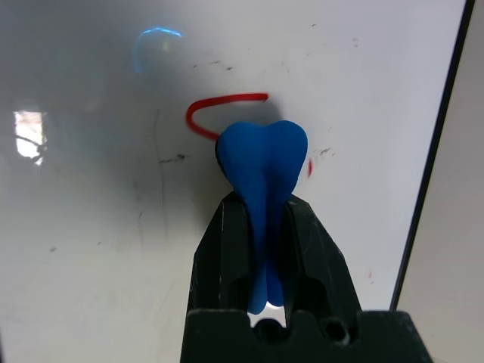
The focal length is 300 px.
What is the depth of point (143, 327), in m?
0.146
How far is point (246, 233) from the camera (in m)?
0.092
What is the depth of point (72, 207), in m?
0.125
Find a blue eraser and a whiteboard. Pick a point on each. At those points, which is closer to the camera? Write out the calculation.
Blue eraser: at (262, 162), depth ≈ 10.8 cm
Whiteboard: at (91, 227), depth ≈ 12.9 cm
Comparison: 10.8 < 12.9
Answer: blue eraser
